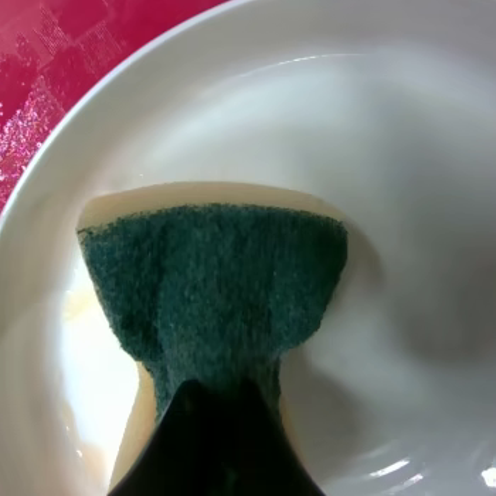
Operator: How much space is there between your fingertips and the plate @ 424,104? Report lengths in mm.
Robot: 88 millimetres
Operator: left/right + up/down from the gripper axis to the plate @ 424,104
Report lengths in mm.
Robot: right: 51 millimetres, up: 53 millimetres
